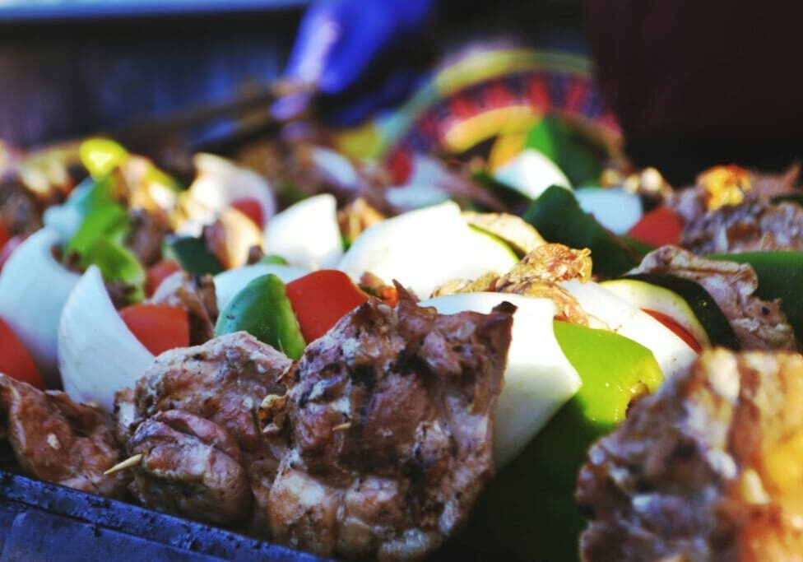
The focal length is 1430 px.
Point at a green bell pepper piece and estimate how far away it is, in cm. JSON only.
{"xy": [578, 231], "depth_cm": 52.6}
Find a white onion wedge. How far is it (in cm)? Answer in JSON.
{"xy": [425, 249], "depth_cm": 51.8}
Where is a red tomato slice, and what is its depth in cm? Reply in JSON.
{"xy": [322, 300], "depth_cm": 47.4}
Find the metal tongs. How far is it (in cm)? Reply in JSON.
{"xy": [216, 124], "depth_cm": 124.6}
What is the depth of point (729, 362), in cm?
35.5
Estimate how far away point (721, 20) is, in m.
0.823
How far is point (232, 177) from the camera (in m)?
0.758
